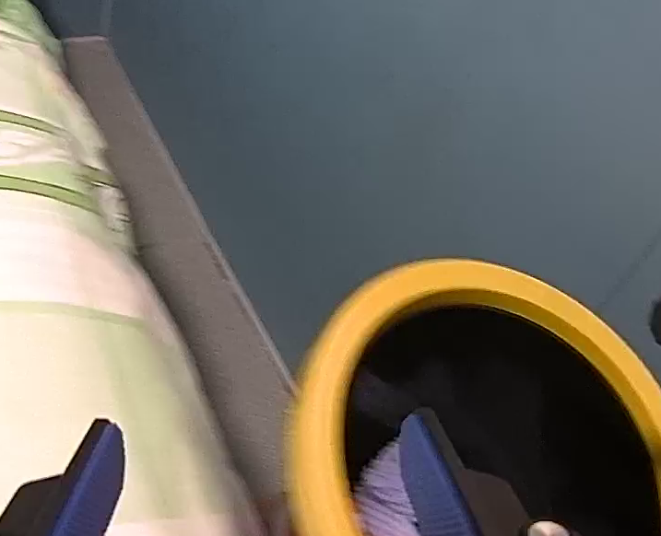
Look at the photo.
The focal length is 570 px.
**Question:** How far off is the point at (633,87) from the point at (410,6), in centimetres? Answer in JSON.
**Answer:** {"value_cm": 26.3}

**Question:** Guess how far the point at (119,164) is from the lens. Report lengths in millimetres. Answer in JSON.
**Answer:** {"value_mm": 1138}

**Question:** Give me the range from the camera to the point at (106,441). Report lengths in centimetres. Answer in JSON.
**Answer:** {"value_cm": 10.1}

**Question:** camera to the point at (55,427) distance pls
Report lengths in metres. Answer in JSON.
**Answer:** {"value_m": 0.221}

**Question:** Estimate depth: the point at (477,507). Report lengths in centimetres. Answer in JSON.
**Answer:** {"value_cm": 8.5}

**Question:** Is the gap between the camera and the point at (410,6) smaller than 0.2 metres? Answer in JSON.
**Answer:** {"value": false}

